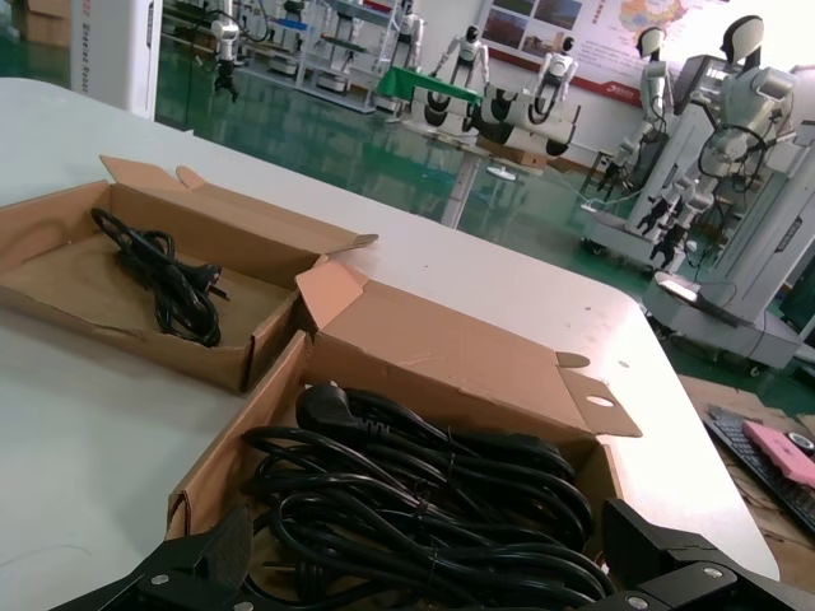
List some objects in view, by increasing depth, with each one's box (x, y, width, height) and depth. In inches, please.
- black power cable: [242, 386, 372, 225]; 10.9 in
- black power cable: [90, 207, 138, 141]; 16.2 in
- brown cardboard box: [167, 262, 474, 276]; 16.3 in
- brown cardboard box: [0, 158, 376, 234]; 17.3 in
- brown cardboard box: [680, 376, 135, 217]; 36.8 in
- black keyboard: [704, 407, 111, 133]; 49.1 in
- brown cardboard box: [476, 136, 72, 32]; 68.5 in
- white humanoid robot: [639, 15, 158, 252]; 73.2 in
- white humanoid robot: [597, 27, 74, 163]; 114.7 in
- green cloth: [378, 67, 105, 37]; 172.0 in
- white humanoid robot: [269, 0, 38, 76]; 180.4 in
- white humanoid robot: [430, 25, 59, 64]; 180.6 in
- white humanoid robot: [317, 0, 47, 93]; 185.5 in
- metal shelf rack: [302, 0, 99, 113]; 189.3 in
- white humanoid robot: [377, 0, 48, 121]; 189.7 in
- white humanoid robot: [530, 37, 48, 81]; 191.7 in

